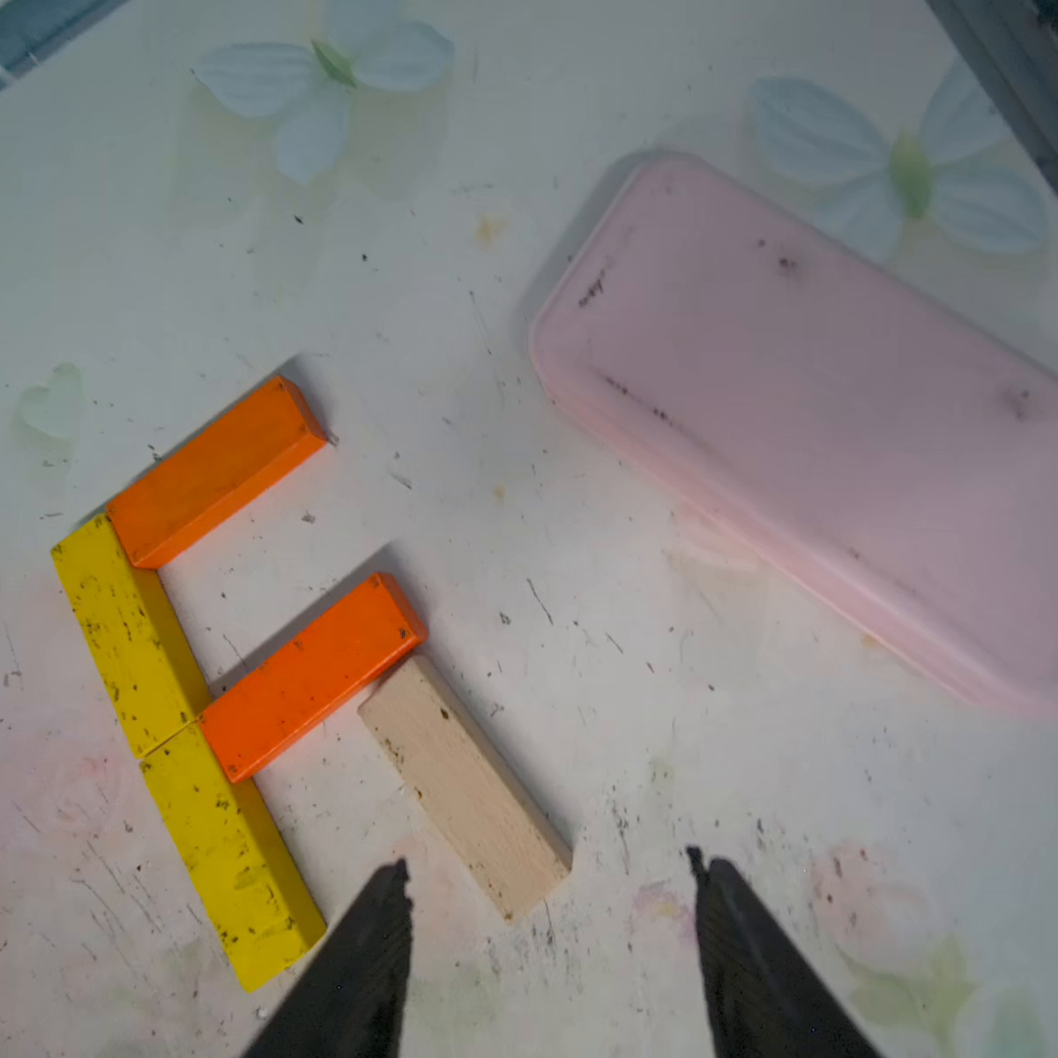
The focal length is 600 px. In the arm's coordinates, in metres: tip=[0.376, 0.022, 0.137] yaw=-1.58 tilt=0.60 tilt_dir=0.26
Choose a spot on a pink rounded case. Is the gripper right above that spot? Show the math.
Pink rounded case: pixel (867, 429)
Going straight down, the gripper lands at: (602, 737)
Offset right in the image ≈ 0.084 m
Offset up in the image ≈ 0.094 m
Image right, in the arm's axes = (cos(yaw), sin(yaw)) = (cos(-1.58), sin(-1.58)) = (-0.009, -1.000)
Image up, in the arm's axes = (-sin(yaw), cos(yaw)) = (1.000, -0.009)
Move = offset right · image right + offset up · image up = 0.084 · (-0.009, -1.000) + 0.094 · (1.000, -0.009) = (0.093, -0.085) m
Target = tip + move = (0.376, 0.022) + (0.093, -0.085) = (0.469, -0.063) m
Distance to move = √(0.093² + (-0.085)²) = 0.126 m
Lined up (within 0.02 m)? 0.126 ≥ 0.02, so no
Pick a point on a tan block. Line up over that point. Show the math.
Tan block: pixel (462, 787)
Going straight down, the gripper lands at: (602, 737)
Offset right in the image ≈ -0.048 m
Offset up in the image ≈ -0.015 m
Image right, in the arm's axes = (cos(yaw), sin(yaw)) = (cos(-1.58), sin(-1.58)) = (-0.009, -1.000)
Image up, in the arm's axes = (-sin(yaw), cos(yaw)) = (1.000, -0.009)
Move = offset right · image right + offset up · image up = -0.048 · (-0.009, -1.000) + (-0.015) · (1.000, -0.009) = (-0.015, 0.048) m
Target = tip + move = (0.376, 0.022) + (-0.015, 0.048) = (0.361, 0.070) m
Distance to move = √((-0.015)² + 0.048²) = 0.050 m
Already lined up (within 0.02 m)? 0.050 ≥ 0.02, so no
